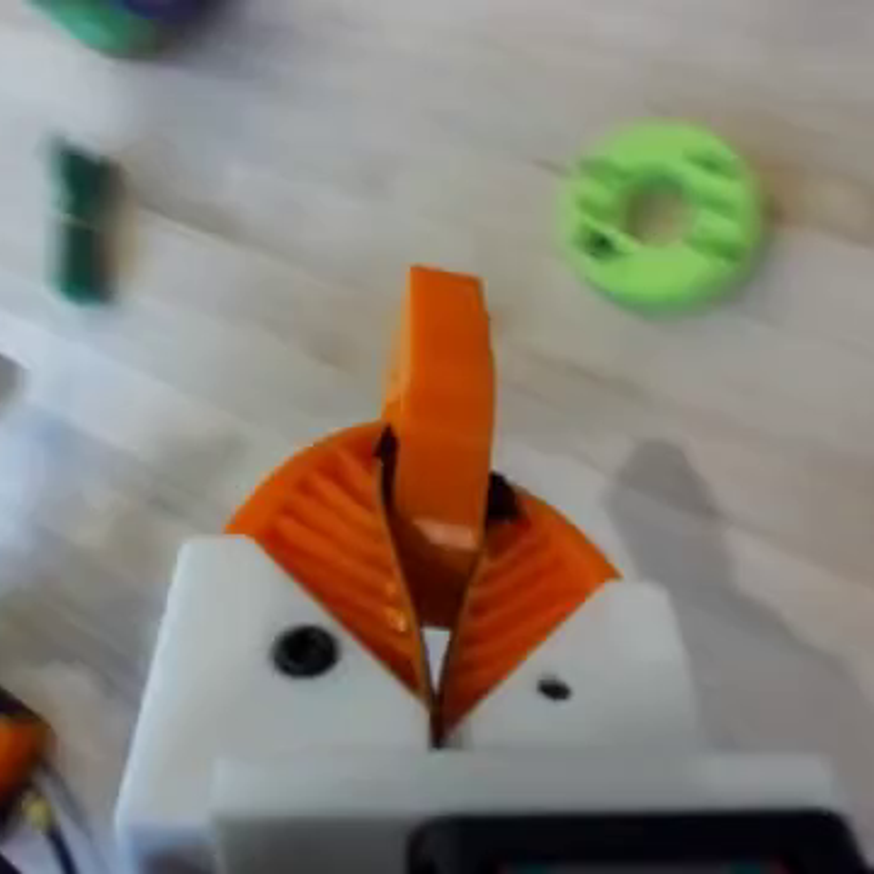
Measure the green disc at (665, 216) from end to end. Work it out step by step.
Actual size ≈ 9.1 cm
Edge pixels: (562, 216), (763, 216)
Apparent size = 763 - 562 = 201 px
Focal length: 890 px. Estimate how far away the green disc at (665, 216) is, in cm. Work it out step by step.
Depth = focal length × actual size / apparent size = 890 × 9.1 / 201 = 40.3 cm
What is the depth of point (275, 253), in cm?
50.5
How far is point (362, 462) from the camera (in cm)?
17.9
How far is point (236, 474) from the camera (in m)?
0.482
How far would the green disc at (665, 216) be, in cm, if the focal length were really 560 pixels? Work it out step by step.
Depth = focal length × actual size / apparent size = 560 × 9.1 / 201 = 25.4 cm
